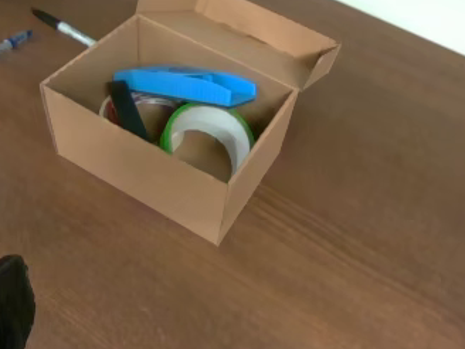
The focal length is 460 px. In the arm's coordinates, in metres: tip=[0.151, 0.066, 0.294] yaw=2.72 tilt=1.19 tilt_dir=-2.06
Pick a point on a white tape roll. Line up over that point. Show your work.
White tape roll: pixel (217, 121)
Where the gripper would land: below the picture
Error right in the picture: about 0.001 m
Error up in the picture: about 0.268 m
Picture right, in the arm's axes = (cos(yaw), sin(yaw)) = (cos(2.72), sin(2.72)) = (-0.912, 0.409)
Picture up, in the arm's axes = (-sin(yaw), cos(yaw)) = (-0.409, -0.912)
Move = error right * picture right + error up * picture up = 0.001 * (-0.912, 0.409) + 0.268 * (-0.409, -0.912) = (-0.111, -0.244) m
Goal = tip + move = (0.151, 0.066) + (-0.111, -0.244) = (0.040, -0.178) m
Length of the move = sqrt((-0.111)^2 + (-0.244)^2) = 0.268 m
Already lined up (within 0.02 m)? 0.268 >= 0.02, so no
